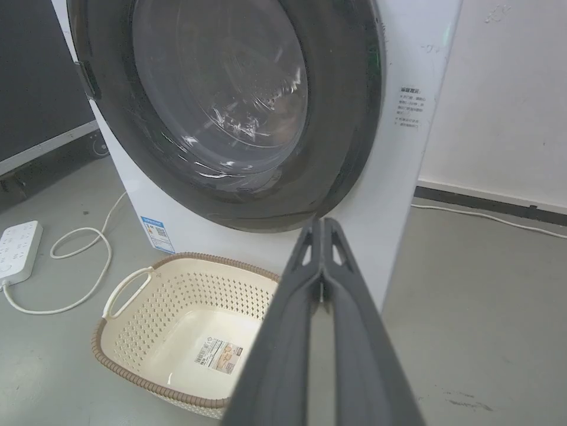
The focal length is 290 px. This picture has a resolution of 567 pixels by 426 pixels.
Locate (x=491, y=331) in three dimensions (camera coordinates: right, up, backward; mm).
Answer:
(478, -271, -593)

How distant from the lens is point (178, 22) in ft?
1.58

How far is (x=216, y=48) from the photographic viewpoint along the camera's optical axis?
0.48 m

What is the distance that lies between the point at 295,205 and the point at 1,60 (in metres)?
1.10

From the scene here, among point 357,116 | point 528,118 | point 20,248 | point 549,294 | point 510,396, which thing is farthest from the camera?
point 20,248

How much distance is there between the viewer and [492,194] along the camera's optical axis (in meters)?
0.87

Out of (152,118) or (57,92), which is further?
(57,92)

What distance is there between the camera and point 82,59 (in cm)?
52.7

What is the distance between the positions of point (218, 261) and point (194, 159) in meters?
0.21

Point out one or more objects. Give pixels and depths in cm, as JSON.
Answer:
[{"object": "door", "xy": [222, 100], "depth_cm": 52.9}]

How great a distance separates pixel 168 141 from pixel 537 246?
100.8cm

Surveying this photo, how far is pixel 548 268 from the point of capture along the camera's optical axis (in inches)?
27.65

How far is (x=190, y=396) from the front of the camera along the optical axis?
415 mm

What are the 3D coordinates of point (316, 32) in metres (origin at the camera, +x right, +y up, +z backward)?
(0.038, 0.199, -0.333)

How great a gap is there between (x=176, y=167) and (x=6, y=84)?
0.84 m

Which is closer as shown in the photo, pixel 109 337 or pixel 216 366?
pixel 109 337

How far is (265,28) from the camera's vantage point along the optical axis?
41.8cm

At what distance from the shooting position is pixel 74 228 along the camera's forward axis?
1.00 meters
